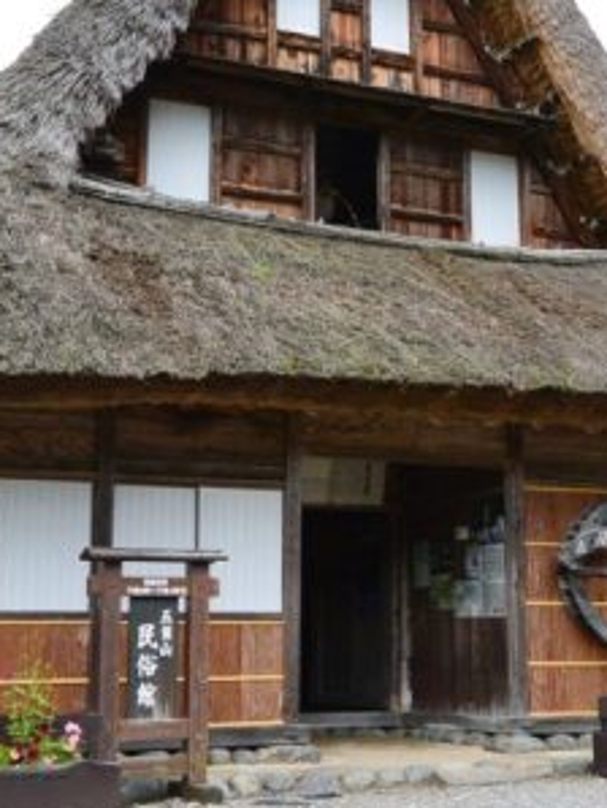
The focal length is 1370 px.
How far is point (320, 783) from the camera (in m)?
8.992
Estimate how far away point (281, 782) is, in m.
9.008
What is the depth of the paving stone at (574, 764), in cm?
998.4
